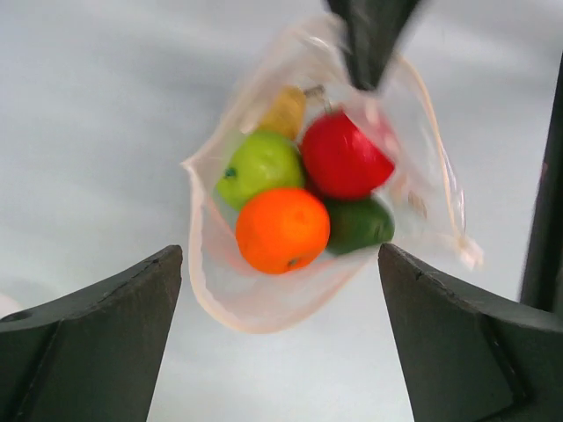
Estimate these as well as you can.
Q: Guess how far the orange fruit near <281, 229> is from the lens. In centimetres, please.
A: 24.4 cm
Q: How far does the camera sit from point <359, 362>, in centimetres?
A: 36.3 cm
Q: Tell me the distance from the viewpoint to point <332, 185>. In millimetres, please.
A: 280 mm
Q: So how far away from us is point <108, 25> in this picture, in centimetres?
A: 42.4 cm
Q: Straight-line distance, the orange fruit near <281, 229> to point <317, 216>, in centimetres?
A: 3.0 cm
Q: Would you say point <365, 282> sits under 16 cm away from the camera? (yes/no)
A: no
